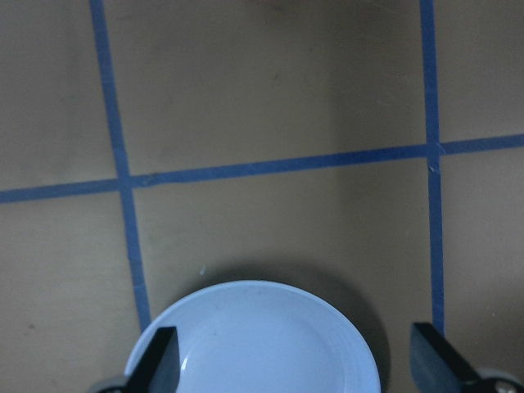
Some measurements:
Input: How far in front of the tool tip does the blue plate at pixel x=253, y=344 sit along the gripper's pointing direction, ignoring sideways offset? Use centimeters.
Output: 14.2
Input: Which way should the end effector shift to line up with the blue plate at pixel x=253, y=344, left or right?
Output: left
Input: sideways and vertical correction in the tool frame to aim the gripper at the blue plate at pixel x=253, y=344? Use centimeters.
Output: left 2.2; down 7.7
